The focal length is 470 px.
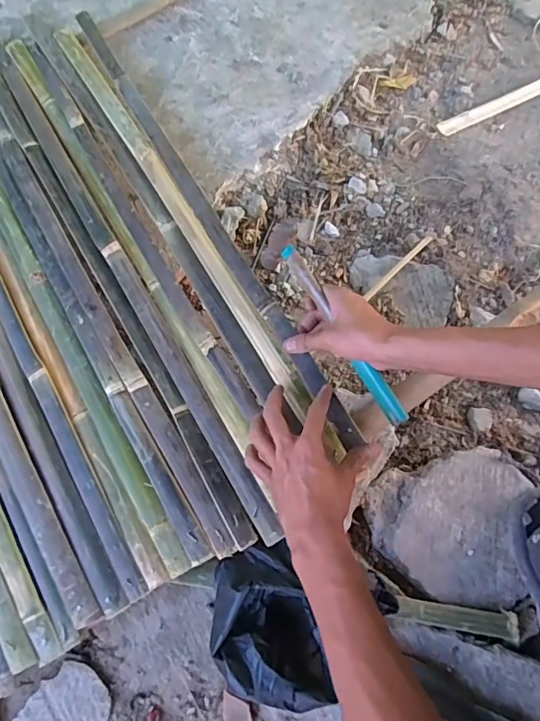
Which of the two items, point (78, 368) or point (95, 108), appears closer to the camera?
point (78, 368)

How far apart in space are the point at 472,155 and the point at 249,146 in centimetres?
38.1

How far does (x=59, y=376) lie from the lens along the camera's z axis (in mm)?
615

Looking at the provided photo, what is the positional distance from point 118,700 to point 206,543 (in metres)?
0.224

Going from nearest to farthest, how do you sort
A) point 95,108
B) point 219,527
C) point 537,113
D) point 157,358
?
point 219,527 → point 157,358 → point 95,108 → point 537,113

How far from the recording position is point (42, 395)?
60.8cm

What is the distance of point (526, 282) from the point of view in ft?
2.409

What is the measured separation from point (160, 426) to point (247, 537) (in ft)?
0.566

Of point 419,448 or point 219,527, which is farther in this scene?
point 419,448

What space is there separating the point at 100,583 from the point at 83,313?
344mm

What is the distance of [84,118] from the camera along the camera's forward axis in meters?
0.750

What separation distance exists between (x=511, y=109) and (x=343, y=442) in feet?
2.299

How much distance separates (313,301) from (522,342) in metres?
0.238

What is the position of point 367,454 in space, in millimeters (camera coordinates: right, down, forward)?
(109, 106, 525)

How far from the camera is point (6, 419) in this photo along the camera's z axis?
59.8cm

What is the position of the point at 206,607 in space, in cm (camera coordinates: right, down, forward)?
(-8.2, 31.6, 59.0)

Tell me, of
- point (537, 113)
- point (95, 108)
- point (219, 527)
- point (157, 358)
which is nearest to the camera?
point (219, 527)

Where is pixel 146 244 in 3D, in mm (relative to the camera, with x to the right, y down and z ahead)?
(-174, -163, 659)

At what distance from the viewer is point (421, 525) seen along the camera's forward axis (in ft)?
1.931

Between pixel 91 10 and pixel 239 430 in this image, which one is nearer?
pixel 239 430

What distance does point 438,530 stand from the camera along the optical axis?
1.933ft

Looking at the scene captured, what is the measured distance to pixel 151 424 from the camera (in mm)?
586

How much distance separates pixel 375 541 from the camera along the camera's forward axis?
1.956 ft
